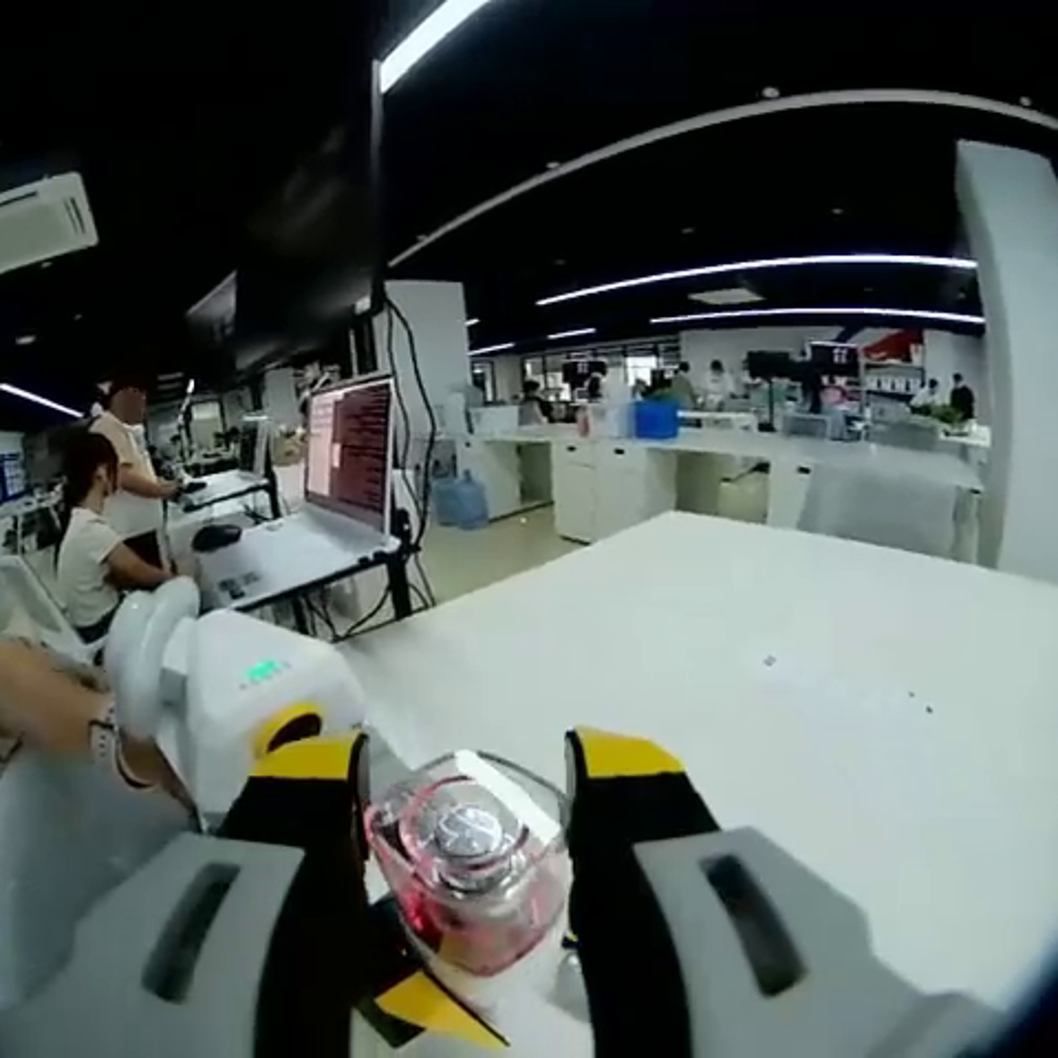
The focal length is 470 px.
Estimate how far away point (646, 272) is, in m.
4.128
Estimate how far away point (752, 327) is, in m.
4.281
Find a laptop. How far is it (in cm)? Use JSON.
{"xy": [303, 549], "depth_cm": 66.8}
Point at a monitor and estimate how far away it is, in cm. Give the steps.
Location: (351, 417)
Opposite edges: (348, 384), (348, 516)
Size in pixels = 516 - 384 = 132 px
Actual size ≈ 21.3 cm
Depth = focal length · actual size / size in pixels = 470 · 21.3 / 132 = 75.8 cm
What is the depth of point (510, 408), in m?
3.833
